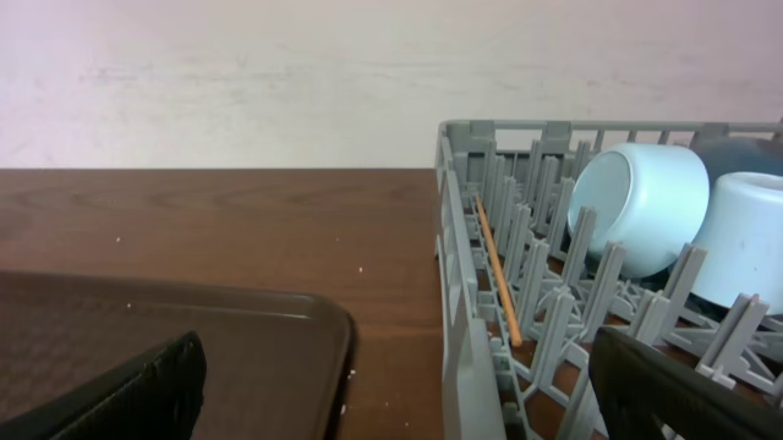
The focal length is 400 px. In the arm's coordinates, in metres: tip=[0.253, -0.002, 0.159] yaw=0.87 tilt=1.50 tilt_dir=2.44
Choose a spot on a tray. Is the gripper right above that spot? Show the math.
Tray: pixel (80, 322)
Spot straight below the gripper: below the picture
Error right in the picture ≈ -0.271 m
Error up in the picture ≈ 0.183 m
Picture right, in the arm's axes = (cos(yaw), sin(yaw)) = (cos(0.87), sin(0.87)) = (0.645, 0.764)
Picture up, in the arm's axes = (-sin(yaw), cos(yaw)) = (-0.764, 0.645)
Move = error right × picture right + error up × picture up = -0.271 × (0.645, 0.764) + 0.183 × (-0.764, 0.645) = (-0.315, -0.089) m
Target = tip + move = (0.253, -0.002) + (-0.315, -0.089) = (-0.062, -0.091) m
Length of the move = √((-0.315)² + (-0.089)²) = 0.327 m
Lined up (within 0.02 m)? 0.327 ≥ 0.02, so no
